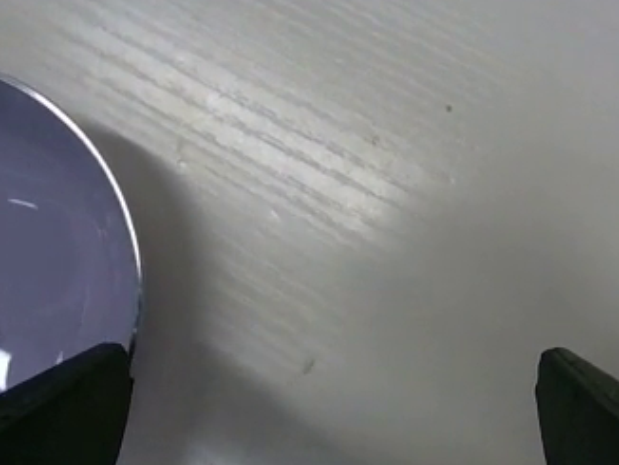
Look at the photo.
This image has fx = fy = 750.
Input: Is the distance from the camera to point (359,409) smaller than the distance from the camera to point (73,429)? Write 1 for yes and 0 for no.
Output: 0
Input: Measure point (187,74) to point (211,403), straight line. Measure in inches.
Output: 3.3 inches
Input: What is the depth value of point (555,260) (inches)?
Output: 7.0 inches
